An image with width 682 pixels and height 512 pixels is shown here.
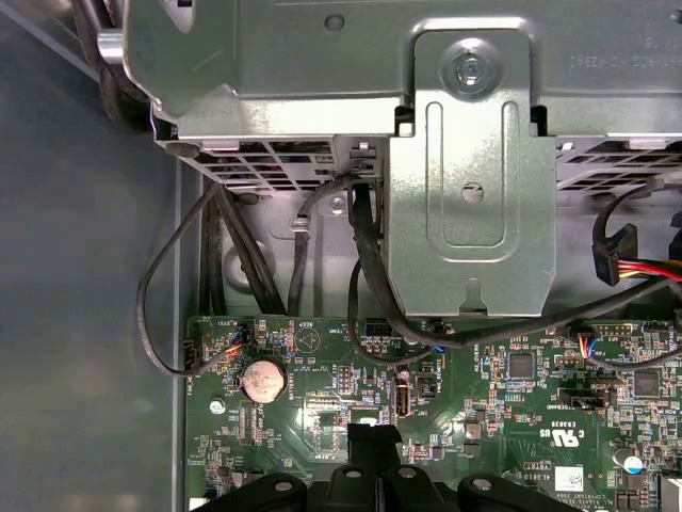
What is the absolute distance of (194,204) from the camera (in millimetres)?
210

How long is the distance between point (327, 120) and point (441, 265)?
55 millimetres

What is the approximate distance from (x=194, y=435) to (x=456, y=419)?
0.128 meters

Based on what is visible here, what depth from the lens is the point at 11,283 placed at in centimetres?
10.9

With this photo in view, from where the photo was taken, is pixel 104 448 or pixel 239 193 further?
pixel 239 193

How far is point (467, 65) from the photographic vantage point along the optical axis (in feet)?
0.403

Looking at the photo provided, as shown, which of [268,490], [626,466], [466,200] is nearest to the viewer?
[268,490]

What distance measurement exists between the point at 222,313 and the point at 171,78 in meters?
0.154

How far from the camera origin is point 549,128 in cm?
12.3

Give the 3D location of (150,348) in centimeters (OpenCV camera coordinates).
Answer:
(-7.7, 3.5, 16.9)

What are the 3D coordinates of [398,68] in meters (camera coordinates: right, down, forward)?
(0.017, -0.057, 0.124)

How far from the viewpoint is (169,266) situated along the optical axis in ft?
0.640

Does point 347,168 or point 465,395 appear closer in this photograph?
point 347,168

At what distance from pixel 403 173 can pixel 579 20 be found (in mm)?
68

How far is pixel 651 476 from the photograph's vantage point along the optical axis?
0.640ft

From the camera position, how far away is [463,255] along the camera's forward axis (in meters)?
0.121

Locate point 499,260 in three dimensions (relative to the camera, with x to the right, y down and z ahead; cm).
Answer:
(4.5, 0.0, 12.1)

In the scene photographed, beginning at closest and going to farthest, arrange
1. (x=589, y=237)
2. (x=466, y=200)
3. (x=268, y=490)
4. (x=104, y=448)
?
(x=268, y=490) < (x=466, y=200) < (x=104, y=448) < (x=589, y=237)

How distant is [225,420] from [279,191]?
0.117m

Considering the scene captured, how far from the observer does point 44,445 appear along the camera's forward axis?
0.119m

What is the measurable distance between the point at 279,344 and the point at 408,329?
0.277 ft

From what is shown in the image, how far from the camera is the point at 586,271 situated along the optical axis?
0.697ft

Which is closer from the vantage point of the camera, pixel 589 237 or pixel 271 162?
pixel 271 162
